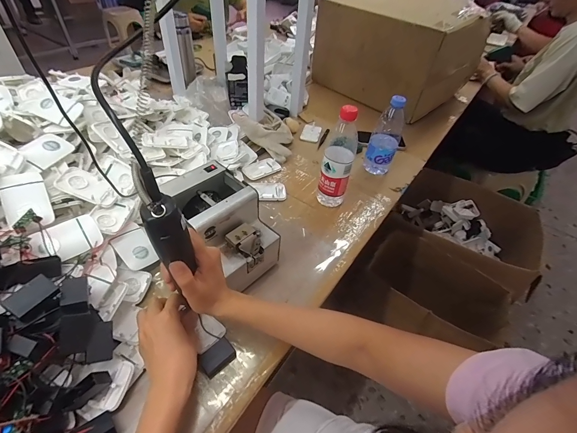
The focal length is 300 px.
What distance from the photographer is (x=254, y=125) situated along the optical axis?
0.794 m

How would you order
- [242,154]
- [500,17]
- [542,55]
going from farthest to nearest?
[500,17] → [542,55] → [242,154]

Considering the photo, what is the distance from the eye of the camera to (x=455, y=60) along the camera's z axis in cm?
105.8

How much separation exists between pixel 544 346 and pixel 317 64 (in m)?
1.667

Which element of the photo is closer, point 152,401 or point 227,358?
point 152,401

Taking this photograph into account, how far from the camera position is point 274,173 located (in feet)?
2.519

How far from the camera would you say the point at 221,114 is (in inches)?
34.96

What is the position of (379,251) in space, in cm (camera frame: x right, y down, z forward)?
(40.8, 15.9, 133.5)

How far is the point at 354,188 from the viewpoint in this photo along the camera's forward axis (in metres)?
0.747

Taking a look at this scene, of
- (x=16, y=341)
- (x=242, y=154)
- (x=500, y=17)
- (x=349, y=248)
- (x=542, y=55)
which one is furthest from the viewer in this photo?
(x=500, y=17)

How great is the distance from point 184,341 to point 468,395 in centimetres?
32.2

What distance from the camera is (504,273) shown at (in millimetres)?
1078

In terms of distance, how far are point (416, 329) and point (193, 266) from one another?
86.7 centimetres

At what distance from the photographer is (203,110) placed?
34.48 inches

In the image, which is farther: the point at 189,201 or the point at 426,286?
the point at 426,286

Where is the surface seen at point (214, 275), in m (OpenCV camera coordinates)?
(-0.098, 0.079, 0.395)

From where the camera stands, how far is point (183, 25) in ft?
3.184

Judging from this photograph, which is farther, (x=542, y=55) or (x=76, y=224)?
(x=542, y=55)

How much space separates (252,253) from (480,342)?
33.37 inches

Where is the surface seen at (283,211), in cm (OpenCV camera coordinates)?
(-1.1, -1.2, 68.2)

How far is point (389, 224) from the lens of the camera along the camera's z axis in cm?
126.9

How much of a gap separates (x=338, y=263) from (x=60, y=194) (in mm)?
518

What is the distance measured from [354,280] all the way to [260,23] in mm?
815
